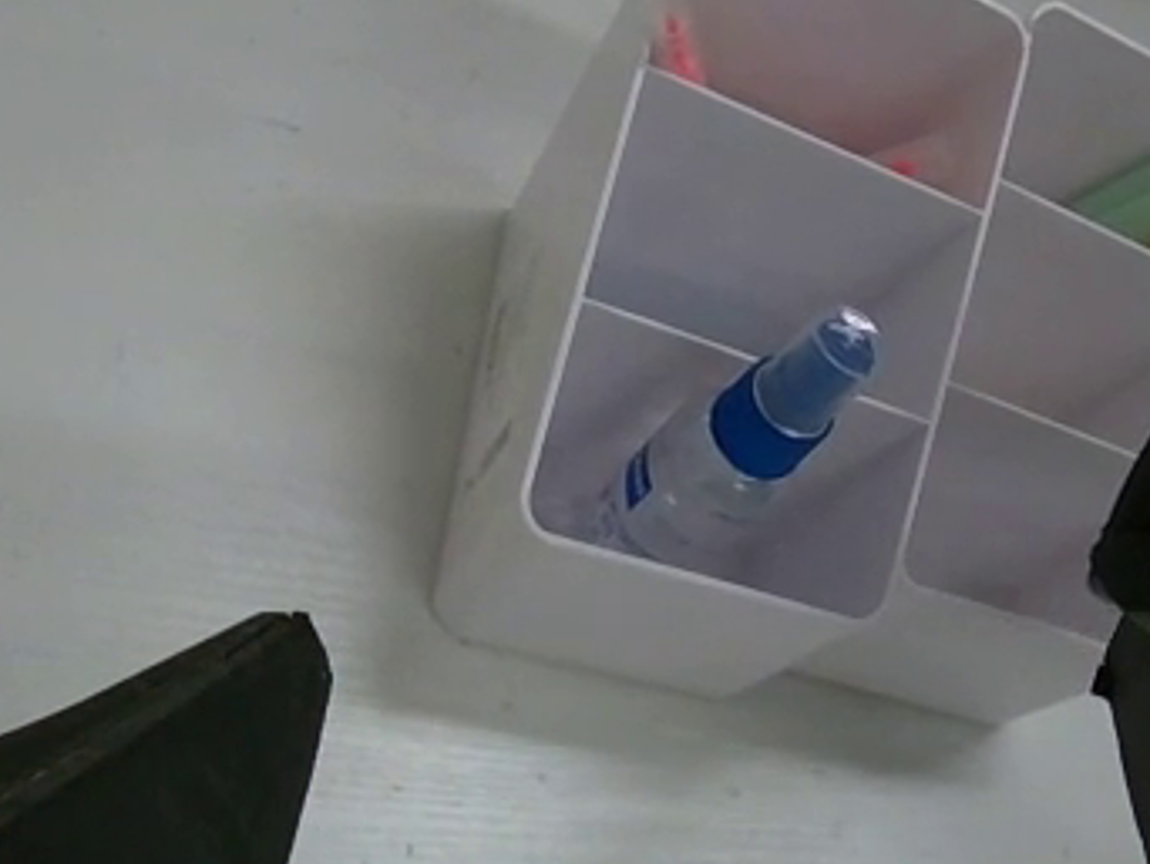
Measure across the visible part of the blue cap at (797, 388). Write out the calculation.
Actual span ≈ 1.9 cm
Edge pixels: (767, 358), (833, 425)
Span in the image = √((833 - 767)² + (425 - 358)²) = 94 px
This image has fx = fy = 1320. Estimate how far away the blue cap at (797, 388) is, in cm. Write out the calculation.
Distance from the camera = focal length · actual span / span in the image = 1320 · 1.9 / 94 = 26.7 cm
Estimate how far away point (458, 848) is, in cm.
31.5
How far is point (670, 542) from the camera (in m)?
0.309
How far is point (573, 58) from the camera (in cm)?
43.5
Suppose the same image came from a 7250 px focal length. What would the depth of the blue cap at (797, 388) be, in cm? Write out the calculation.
Distance from the camera = focal length · actual span / span in the image = 7250 · 1.9 / 94 = 146.5 cm
